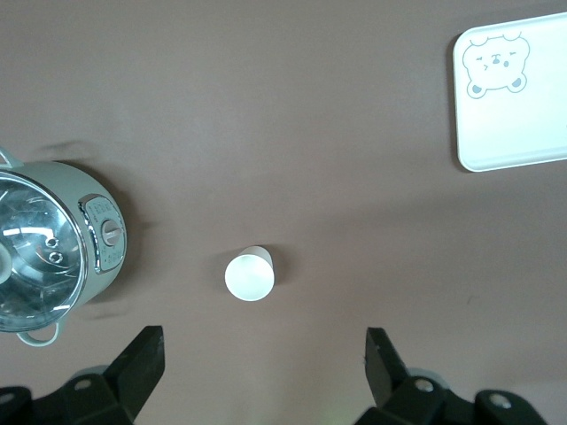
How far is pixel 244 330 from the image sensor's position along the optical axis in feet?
2.11

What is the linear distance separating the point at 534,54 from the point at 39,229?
32.20 inches

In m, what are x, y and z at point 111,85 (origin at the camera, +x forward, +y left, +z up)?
(0.561, 0.288, 0.216)

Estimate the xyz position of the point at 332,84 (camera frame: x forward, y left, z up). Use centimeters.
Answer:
(55.2, -7.5, 21.3)

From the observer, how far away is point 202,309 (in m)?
0.64

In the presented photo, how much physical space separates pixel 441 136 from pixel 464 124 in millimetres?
39

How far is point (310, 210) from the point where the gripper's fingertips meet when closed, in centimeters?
43.9

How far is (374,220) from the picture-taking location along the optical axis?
595 mm

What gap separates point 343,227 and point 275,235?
0.12 meters

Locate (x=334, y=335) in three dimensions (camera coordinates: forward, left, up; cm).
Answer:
(64.0, -9.0, -22.2)

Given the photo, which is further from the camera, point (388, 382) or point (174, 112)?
point (174, 112)

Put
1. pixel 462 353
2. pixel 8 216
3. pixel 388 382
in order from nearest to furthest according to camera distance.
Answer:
pixel 388 382, pixel 8 216, pixel 462 353

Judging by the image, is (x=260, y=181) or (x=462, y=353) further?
(x=462, y=353)

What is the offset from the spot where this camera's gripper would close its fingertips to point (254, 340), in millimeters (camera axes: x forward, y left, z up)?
(483, 49, -172)

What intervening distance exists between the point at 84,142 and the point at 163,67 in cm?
18.7

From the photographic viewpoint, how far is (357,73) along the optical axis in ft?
1.79

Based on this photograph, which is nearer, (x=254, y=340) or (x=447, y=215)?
(x=447, y=215)

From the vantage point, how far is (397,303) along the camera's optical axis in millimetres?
624

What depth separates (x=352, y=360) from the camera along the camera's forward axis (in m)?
0.65

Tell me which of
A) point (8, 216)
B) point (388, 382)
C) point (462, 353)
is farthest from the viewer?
point (462, 353)

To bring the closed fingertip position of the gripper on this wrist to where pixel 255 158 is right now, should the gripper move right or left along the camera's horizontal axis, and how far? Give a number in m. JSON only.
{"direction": "left", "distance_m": 0.041}

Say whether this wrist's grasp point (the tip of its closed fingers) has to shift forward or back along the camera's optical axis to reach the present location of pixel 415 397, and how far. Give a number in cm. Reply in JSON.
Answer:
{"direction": "back", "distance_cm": 6.5}

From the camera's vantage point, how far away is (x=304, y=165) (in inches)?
22.80

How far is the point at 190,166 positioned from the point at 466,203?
1.557 feet

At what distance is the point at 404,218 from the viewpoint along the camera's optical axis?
1.943ft

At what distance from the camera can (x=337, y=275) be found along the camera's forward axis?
61.7 cm

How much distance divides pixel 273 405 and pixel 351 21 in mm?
706
